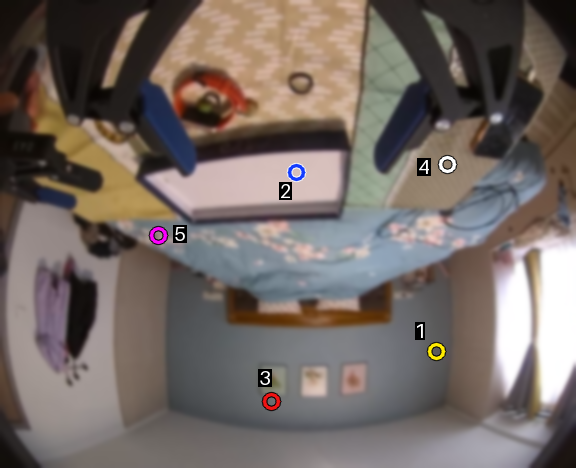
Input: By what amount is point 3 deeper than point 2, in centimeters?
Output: 168.5
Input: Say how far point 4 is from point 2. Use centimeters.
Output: 23.5
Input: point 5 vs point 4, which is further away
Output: point 5
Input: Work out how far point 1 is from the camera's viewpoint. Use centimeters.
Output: 199.5
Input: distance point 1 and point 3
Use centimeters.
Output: 207.4
